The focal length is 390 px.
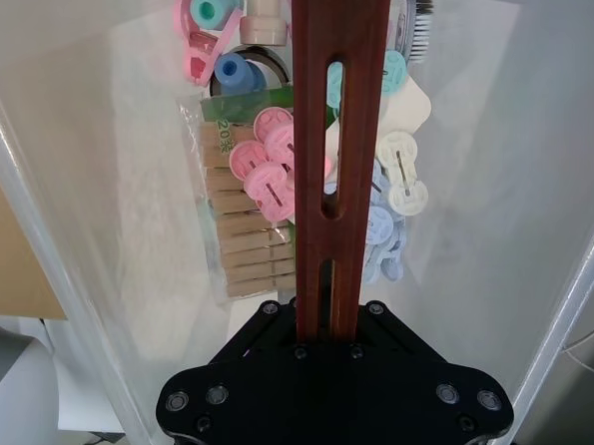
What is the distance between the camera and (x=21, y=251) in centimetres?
40.7

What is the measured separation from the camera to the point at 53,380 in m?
0.541

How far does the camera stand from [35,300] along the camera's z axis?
1.438 feet

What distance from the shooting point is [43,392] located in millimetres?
519

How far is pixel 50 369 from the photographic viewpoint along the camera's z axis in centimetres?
52.8
